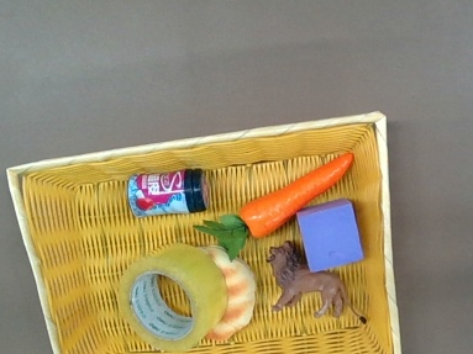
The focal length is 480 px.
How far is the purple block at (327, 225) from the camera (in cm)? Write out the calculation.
Physical size ≈ 6.8 cm
Edge pixels: (322, 203), (337, 265)
Size in pixels = √((337 - 322)² + (265 - 203)²) = 64 px
Distance = focal length · physical size / size in pixels = 480 · 6.8 / 64 = 51.0 cm
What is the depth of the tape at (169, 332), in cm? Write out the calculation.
Physical size ≈ 11.9 cm
Edge pixels: (136, 332), (210, 258)
Size in pixels = √((210 - 136)² + (332 - 258)²) = 105 px
Distance = focal length · physical size / size in pixels = 480 · 11.9 / 105 = 54.4 cm
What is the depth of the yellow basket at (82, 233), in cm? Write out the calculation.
Physical size ≈ 38.5 cm
Edge pixels: (39, 295), (389, 242)
Size in pixels = √((389 - 39)² + (295 - 242)²) = 354 px
Distance = focal length · physical size / size in pixels = 480 · 38.5 / 354 = 52.2 cm
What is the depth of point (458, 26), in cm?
52.5
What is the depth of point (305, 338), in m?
0.585
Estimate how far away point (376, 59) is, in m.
0.530
